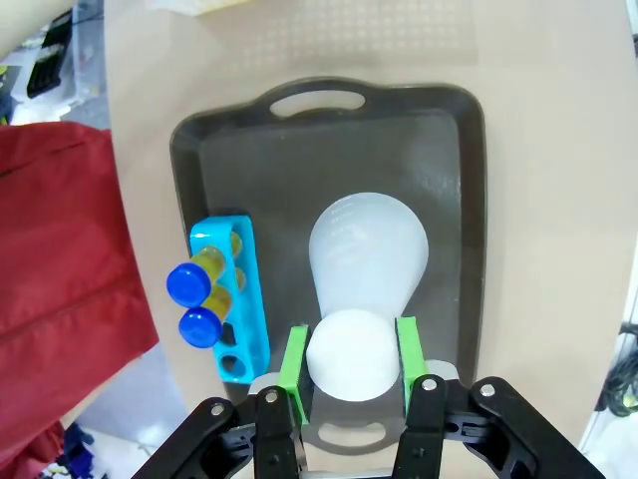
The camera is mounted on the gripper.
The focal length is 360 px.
1. Please tell me whether the spot at pixel 376,222 or the spot at pixel 355,105 is farther from the camera.
(A) the spot at pixel 376,222
(B) the spot at pixel 355,105
B
2. Looking at this photo, what's the depth of the spot at pixel 33,430?
(A) 14.7 centimeters
(B) 27.5 centimeters
B
3. how far is it the spot at pixel 249,201 to the spot at pixel 33,430
(A) 24.0 centimeters
(B) 36.8 centimeters
B
4. Give me the range from the camera to the spot at pixel 112,75.
(A) 33.1 centimeters
(B) 63.5 centimeters
A
5. In this photo, does the spot at pixel 249,201 lie less than 70 centimeters from the point the shot was taken from?
(A) No
(B) Yes
B
